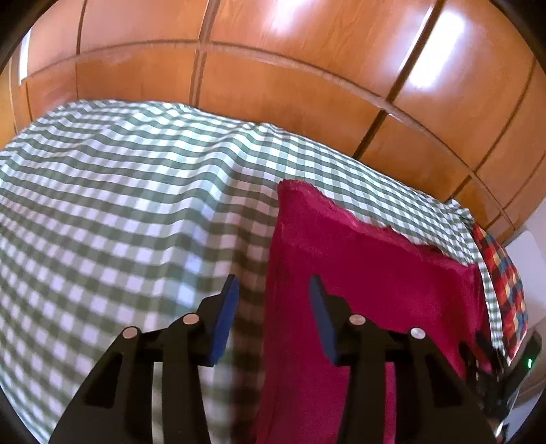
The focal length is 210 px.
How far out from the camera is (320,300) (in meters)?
0.099

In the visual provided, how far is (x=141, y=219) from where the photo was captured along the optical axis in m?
0.184

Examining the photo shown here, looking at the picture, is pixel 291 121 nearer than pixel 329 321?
No

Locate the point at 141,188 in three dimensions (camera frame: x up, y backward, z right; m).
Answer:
(0.047, -0.204, -0.151)

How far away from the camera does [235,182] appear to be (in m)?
0.248

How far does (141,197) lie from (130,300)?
0.377 ft

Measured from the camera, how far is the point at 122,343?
55mm

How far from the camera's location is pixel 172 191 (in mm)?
215

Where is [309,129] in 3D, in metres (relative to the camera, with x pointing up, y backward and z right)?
(0.212, -0.408, 0.079)

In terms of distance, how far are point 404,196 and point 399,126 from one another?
163 mm

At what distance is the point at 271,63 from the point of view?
301 millimetres

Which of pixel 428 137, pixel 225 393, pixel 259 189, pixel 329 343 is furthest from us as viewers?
pixel 428 137

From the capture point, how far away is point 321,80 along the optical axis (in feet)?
1.053

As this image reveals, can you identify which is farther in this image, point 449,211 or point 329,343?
point 449,211

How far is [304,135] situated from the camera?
0.419 metres

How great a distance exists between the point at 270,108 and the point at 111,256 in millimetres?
382

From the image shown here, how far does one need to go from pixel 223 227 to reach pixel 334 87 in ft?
1.137

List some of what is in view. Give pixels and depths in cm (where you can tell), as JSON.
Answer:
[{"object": "checked sheet", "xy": [102, 205], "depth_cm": 17.6}, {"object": "garment", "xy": [375, 289]}]
